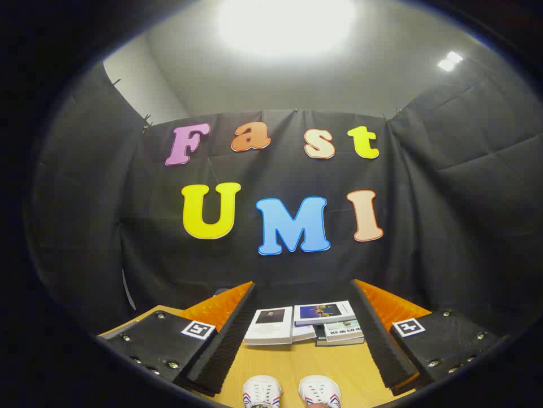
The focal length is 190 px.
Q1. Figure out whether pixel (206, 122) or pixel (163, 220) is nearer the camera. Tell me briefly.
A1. Pixel (163, 220), it seems.

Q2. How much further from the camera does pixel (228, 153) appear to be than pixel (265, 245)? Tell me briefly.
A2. Pixel (228, 153) is farther by 6.4 in.

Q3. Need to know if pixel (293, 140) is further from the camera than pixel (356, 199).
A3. yes

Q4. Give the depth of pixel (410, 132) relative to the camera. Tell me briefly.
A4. The depth is 29.6 in.

